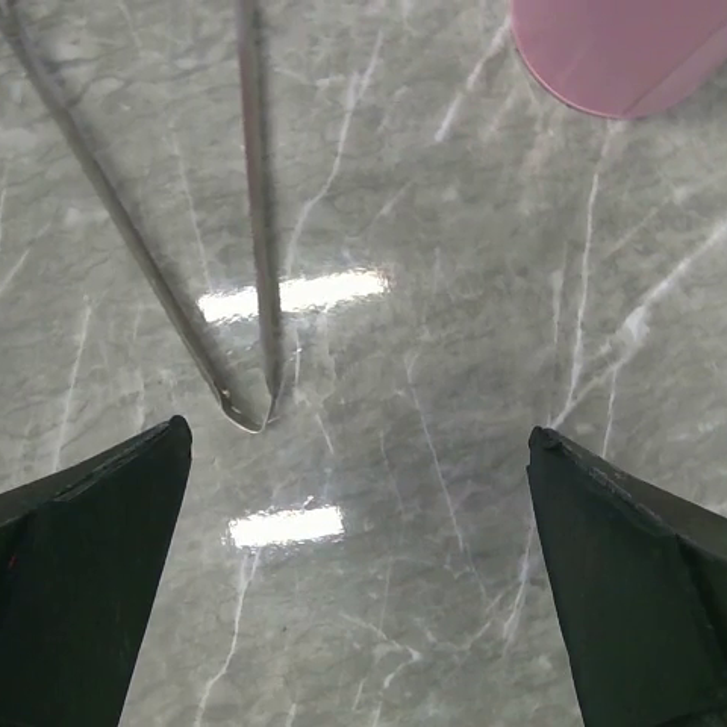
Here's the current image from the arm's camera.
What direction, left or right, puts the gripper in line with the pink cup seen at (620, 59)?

My answer: right.

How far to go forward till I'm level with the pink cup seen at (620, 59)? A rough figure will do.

16 centimetres more.

